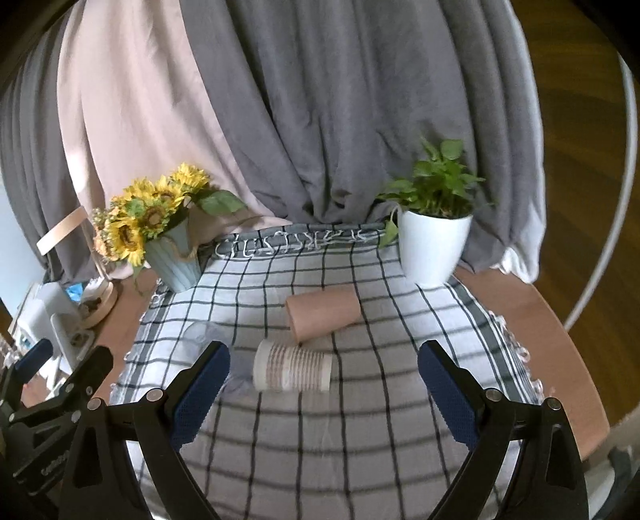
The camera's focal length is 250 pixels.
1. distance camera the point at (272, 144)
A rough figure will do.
approximately 0.44 m
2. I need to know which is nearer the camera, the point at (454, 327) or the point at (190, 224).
the point at (454, 327)
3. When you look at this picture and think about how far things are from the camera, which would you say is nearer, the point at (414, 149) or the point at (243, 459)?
the point at (243, 459)
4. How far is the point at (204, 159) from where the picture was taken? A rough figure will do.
approximately 0.47 m
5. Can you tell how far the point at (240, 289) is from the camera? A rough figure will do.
approximately 0.51 m
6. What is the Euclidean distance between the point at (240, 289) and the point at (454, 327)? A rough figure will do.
approximately 0.43 m
